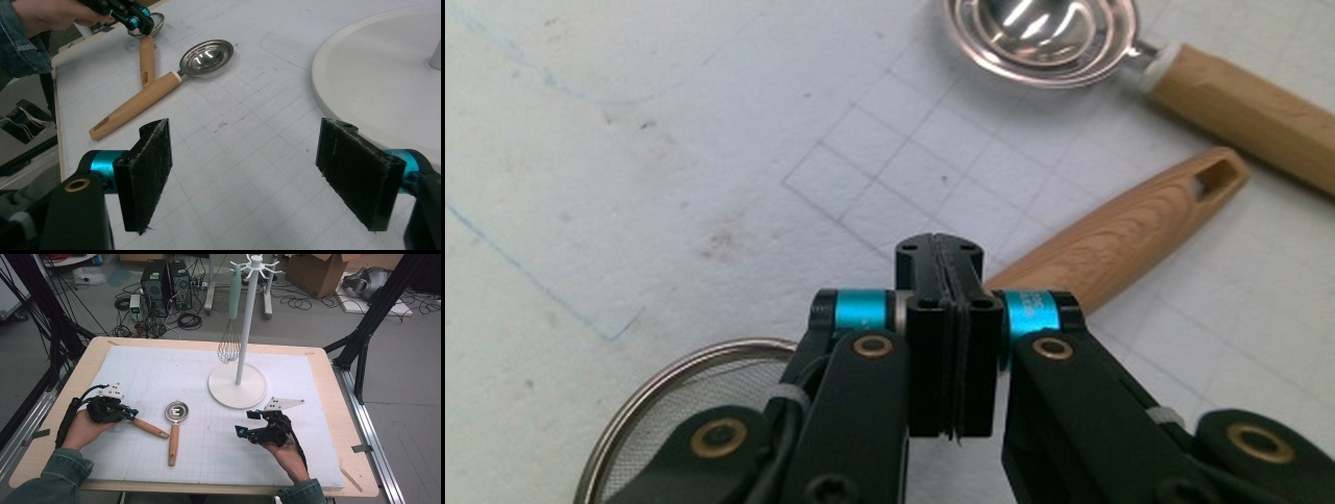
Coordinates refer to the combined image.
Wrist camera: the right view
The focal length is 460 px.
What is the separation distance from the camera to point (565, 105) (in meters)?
0.16

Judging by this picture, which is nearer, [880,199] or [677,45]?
[880,199]

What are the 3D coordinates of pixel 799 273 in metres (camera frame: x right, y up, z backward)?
(-0.028, -0.007, -0.142)

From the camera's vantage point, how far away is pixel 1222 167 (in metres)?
0.14

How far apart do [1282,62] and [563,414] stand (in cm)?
27.6

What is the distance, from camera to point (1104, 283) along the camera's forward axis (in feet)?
0.40

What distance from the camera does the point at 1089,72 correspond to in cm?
15.6

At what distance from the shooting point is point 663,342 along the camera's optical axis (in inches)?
5.26

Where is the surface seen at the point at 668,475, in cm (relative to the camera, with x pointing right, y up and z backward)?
(-2.4, -2.4, -4.9)

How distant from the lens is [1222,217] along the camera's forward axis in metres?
0.15

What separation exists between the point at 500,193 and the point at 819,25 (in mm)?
125

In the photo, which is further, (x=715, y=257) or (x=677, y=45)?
(x=677, y=45)

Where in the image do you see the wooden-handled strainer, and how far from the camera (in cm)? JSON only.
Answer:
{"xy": [1117, 238], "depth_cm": 12.7}

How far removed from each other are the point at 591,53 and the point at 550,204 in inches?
2.48

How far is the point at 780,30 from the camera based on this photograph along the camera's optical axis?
0.18 m

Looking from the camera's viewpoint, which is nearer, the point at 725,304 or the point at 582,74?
the point at 725,304

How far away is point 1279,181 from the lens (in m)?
0.16

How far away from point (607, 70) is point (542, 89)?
0.02m
